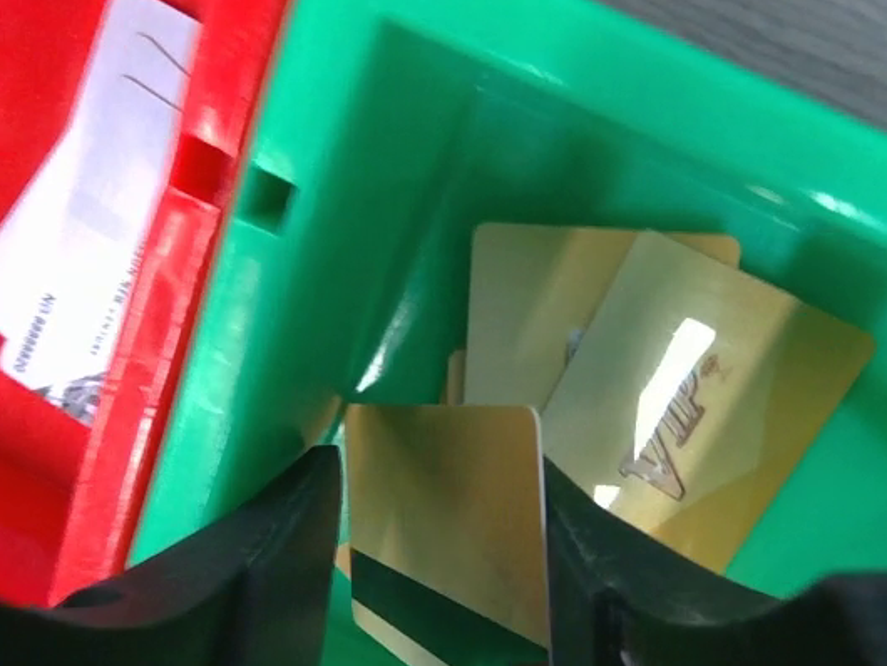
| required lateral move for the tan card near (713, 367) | right |
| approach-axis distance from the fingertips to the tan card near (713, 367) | 15 mm |
